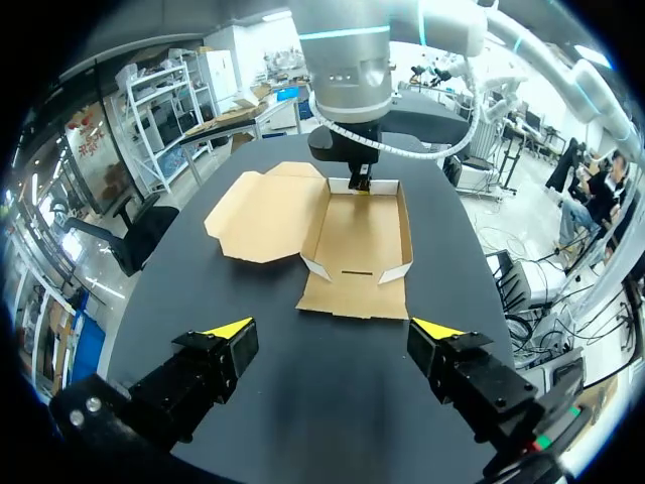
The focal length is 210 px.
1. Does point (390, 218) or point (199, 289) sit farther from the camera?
Point (390, 218).
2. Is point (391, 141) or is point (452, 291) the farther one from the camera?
Point (391, 141).
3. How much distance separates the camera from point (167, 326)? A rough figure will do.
26 cm.
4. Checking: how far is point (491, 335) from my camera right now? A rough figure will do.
22 cm.
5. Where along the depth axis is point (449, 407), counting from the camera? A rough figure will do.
17 cm.
